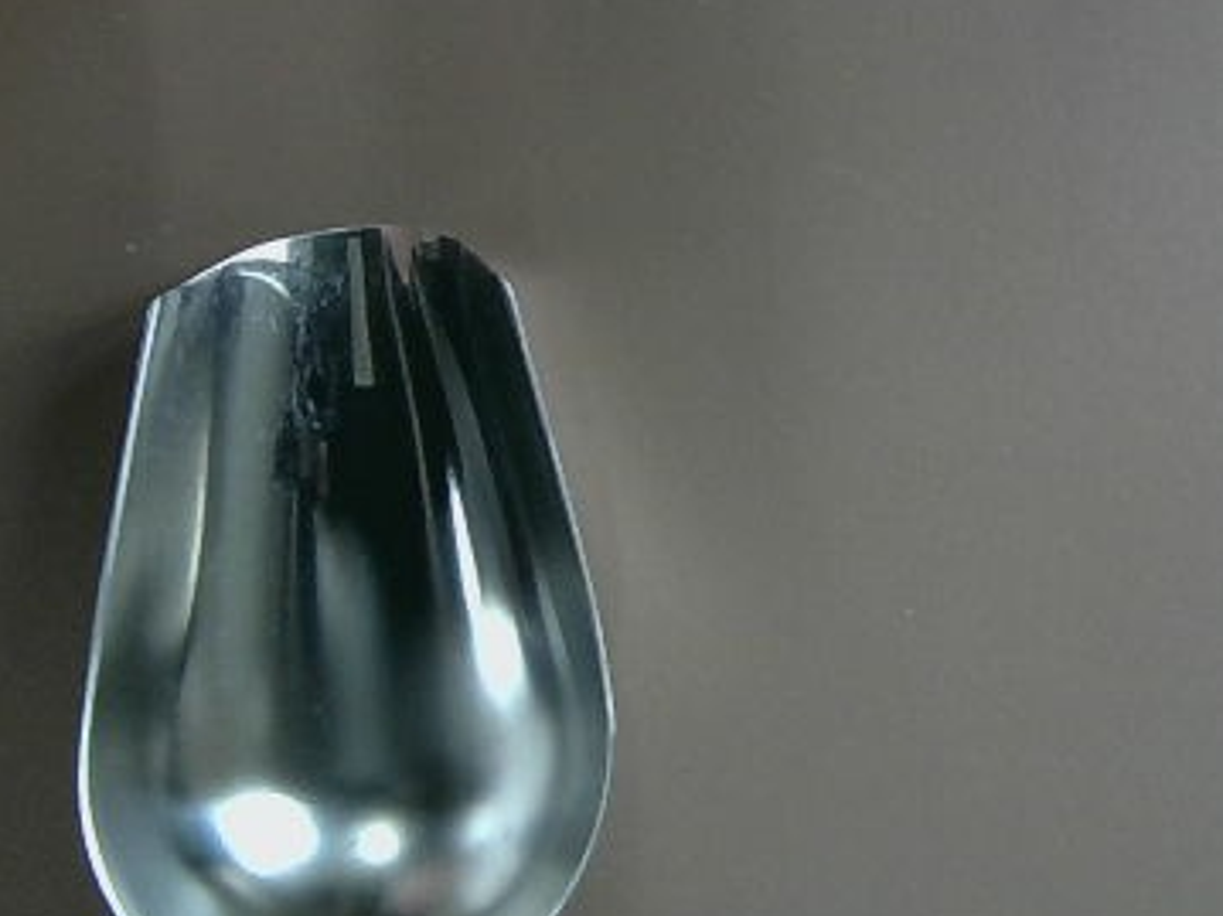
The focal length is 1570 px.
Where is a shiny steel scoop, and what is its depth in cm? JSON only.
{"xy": [345, 740], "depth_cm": 30.9}
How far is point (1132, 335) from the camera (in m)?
0.333
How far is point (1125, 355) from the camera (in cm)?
33.3
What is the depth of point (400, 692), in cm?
31.0
